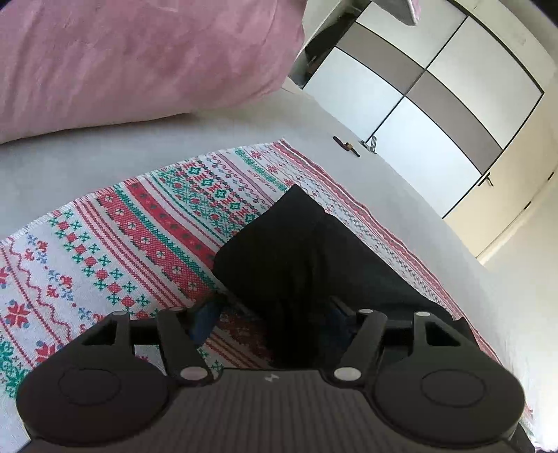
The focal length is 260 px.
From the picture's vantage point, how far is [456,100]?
1284 millimetres

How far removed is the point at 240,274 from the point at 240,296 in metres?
0.014

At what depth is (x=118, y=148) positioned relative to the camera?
0.176 meters

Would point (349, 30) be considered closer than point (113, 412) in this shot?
No

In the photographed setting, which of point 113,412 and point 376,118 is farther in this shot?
point 376,118

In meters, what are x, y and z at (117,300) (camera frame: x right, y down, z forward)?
(-0.079, 0.031, 0.110)

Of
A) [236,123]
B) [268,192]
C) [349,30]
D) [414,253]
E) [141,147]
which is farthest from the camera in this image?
[349,30]

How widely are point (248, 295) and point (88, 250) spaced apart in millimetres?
99

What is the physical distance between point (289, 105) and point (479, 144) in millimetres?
1607

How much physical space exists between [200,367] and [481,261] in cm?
291.7

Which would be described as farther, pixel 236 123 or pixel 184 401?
pixel 236 123

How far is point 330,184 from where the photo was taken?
0.379 m

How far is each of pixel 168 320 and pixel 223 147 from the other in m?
0.227

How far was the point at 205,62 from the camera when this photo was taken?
15.3 centimetres

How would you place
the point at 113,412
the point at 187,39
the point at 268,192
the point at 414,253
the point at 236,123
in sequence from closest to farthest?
the point at 113,412 → the point at 187,39 → the point at 268,192 → the point at 236,123 → the point at 414,253

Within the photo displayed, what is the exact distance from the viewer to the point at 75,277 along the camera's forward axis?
4.00 inches

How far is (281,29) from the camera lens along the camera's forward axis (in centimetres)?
16.5

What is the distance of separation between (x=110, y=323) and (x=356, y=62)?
200.7 cm

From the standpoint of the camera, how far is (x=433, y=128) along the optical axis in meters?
1.446

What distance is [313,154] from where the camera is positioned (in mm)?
444

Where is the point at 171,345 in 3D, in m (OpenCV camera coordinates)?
(-0.032, 0.033, 0.071)

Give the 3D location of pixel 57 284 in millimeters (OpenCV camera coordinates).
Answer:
(-107, 23, 93)

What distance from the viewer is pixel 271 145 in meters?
0.354
